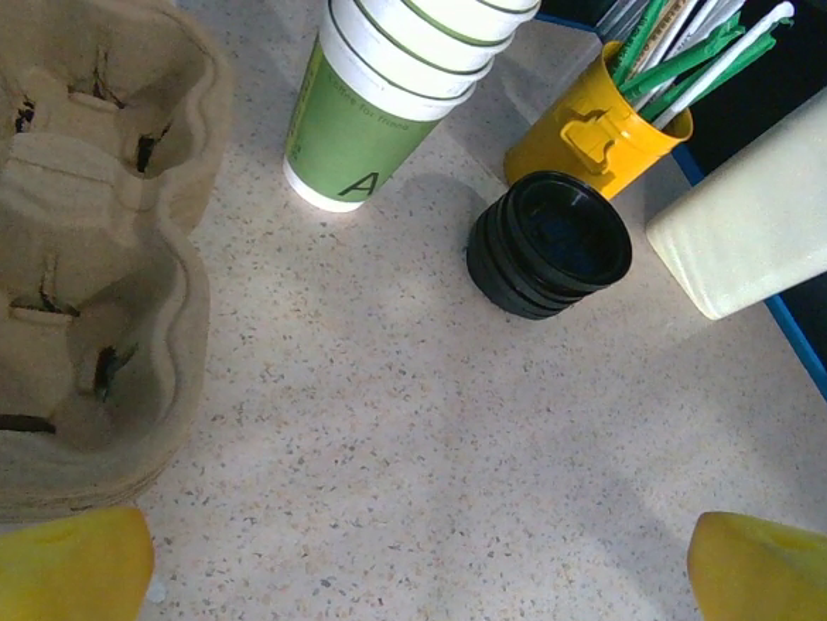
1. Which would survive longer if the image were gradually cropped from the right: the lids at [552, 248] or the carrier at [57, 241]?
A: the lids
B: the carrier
B
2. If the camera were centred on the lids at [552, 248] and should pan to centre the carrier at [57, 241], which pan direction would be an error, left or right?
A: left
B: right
B
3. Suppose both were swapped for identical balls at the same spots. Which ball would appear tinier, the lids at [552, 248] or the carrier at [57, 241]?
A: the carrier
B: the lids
B
